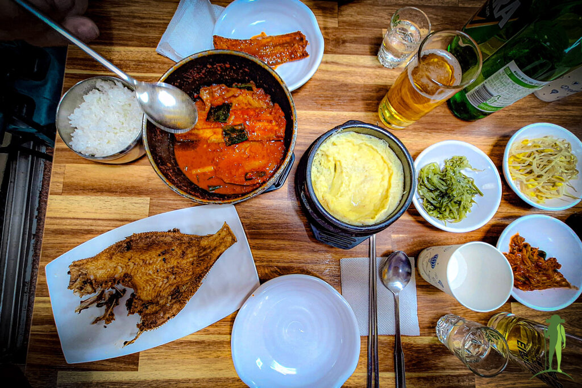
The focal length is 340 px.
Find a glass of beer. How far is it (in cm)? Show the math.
Location: (431, 78)
Edges: (382, 122), (472, 38)
Span in pixels = √((472 - 382)² + (122 - 38)²) = 123 px
True span ≈ 11.5 cm
Depth = focal length · true span / span in pixels = 340 · 11.5 / 123 = 31.8 cm
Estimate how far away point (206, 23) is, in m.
0.35
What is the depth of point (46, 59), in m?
0.39
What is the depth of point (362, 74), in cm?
36.6
